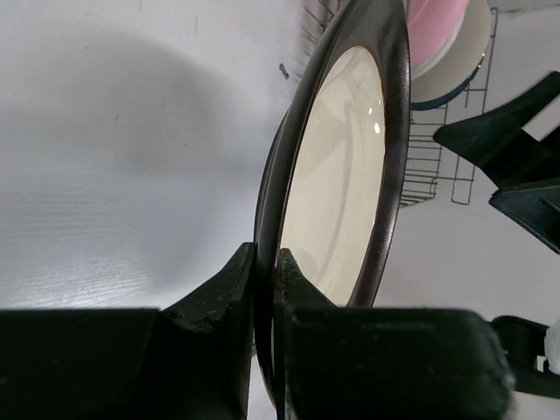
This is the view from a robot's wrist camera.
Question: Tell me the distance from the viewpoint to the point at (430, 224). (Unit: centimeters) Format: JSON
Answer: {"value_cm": 92.2}

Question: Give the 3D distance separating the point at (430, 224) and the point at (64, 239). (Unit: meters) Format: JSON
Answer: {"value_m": 0.872}

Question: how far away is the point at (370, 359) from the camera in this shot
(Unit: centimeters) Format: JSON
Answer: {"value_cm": 3.1}

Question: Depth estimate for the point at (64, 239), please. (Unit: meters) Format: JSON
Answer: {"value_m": 0.268}

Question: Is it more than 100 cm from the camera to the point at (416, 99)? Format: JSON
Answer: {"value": false}

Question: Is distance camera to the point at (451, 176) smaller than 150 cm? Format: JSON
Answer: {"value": true}

